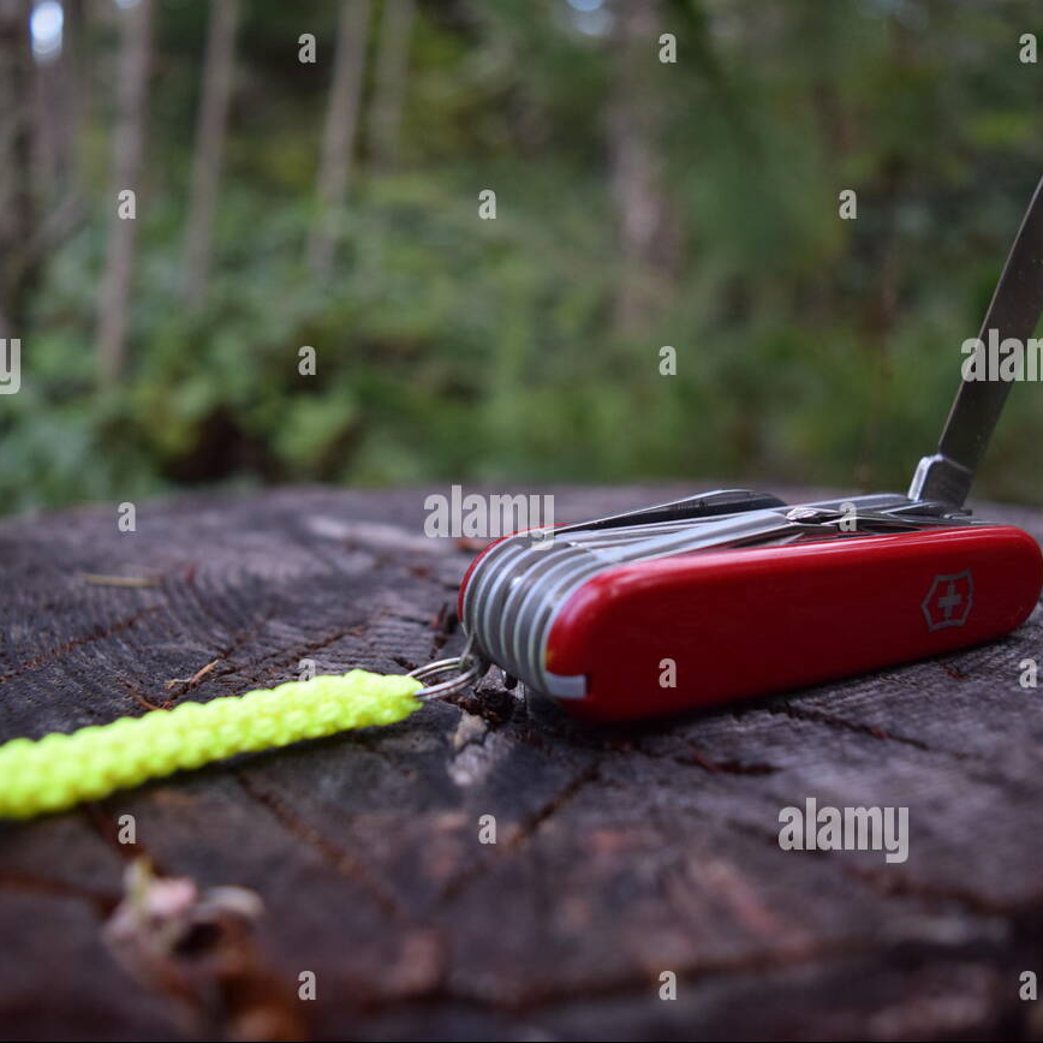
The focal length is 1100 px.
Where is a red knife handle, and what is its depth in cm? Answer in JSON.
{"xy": [784, 614], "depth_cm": 17.3}
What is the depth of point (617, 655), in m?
0.16
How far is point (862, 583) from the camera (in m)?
0.18
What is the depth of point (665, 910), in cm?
12.3
